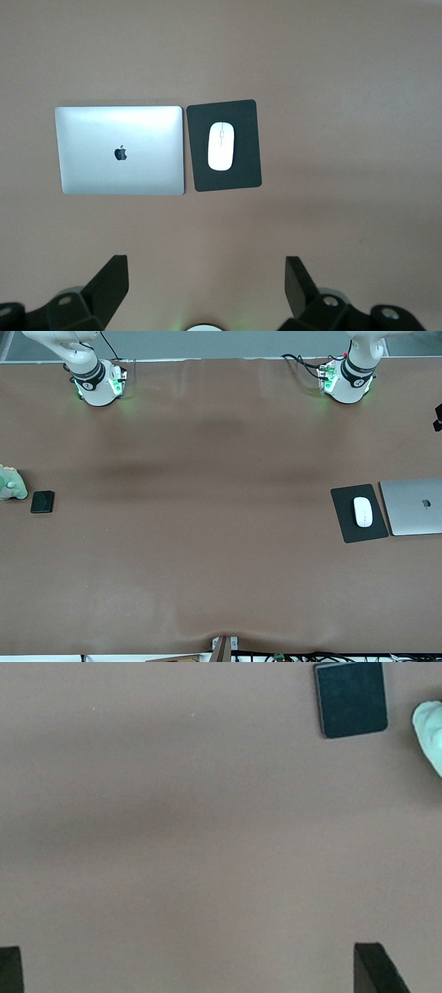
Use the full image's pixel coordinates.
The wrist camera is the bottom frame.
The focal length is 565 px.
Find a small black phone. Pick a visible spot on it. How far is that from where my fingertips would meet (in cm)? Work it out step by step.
Where the fingertips would meet: pixel (188, 955), depth ≈ 16.4 cm
Small black phone: pixel (351, 694), depth ≈ 61.0 cm
Forward = object depth − fingertip depth = 61.0 − 16.4 = 44.6 cm
Right of the fingertips ≈ 14.6 cm
Down from the fingertips ≈ -12.1 cm
Straight-line distance = √(forward² + right² + down²) = √(44.6² + 14.6² + (-12.1)²) = 48.5 cm
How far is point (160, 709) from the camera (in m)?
0.623
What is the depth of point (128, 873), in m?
0.665
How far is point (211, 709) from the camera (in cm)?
62.2
